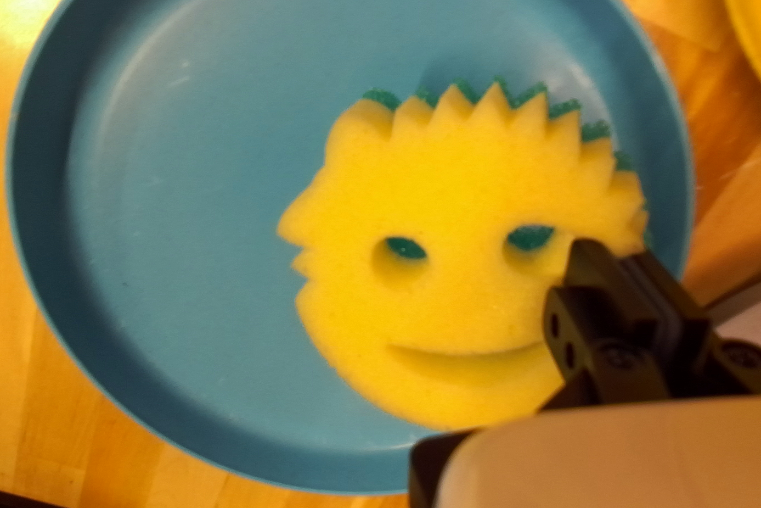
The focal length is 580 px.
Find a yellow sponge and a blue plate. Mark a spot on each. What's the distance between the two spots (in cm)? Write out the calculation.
Yellow sponge: at (454, 196), depth ≈ 14.8 cm
Blue plate: at (183, 95), depth ≈ 21.2 cm
Gap in the image plane ≈ 10.1 cm
Depth gap = 21.2 - 14.8 = 6.4 cm
Distance = √(gap in the image plane² + depth gap²) = √(10.1² + 6.4²) = 12.0 cm
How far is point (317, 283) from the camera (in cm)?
16.5
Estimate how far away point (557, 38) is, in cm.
19.9
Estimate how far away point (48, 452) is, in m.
0.31
